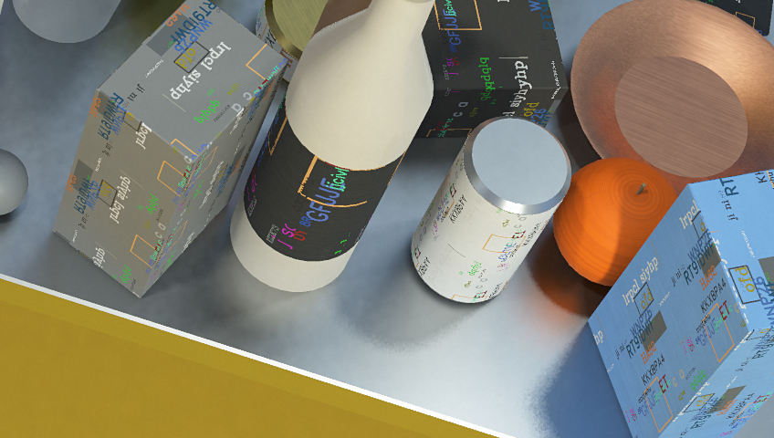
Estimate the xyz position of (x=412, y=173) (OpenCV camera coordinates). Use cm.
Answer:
(1.6, -2.8, 160.6)

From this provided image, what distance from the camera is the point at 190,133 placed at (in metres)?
1.384

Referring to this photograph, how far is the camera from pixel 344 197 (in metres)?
1.444

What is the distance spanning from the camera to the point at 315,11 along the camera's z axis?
1604mm

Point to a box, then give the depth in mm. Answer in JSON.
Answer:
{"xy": [167, 142], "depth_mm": 1378}

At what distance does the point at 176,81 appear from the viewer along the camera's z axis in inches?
55.03

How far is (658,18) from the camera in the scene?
5.570 ft

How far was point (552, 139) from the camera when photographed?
58.92 inches

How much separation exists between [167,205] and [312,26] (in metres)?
0.222

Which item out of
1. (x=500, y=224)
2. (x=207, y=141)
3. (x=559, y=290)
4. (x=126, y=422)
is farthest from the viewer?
(x=126, y=422)

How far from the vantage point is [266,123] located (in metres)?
1.596

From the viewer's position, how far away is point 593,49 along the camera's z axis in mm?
1669

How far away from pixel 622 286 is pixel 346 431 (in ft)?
3.425

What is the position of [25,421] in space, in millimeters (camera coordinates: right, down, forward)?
(-349, 195, 2463)

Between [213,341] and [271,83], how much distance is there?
17.8 cm

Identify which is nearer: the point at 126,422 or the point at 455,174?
the point at 455,174

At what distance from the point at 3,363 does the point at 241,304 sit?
1002 mm

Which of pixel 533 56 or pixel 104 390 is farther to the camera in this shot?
pixel 104 390
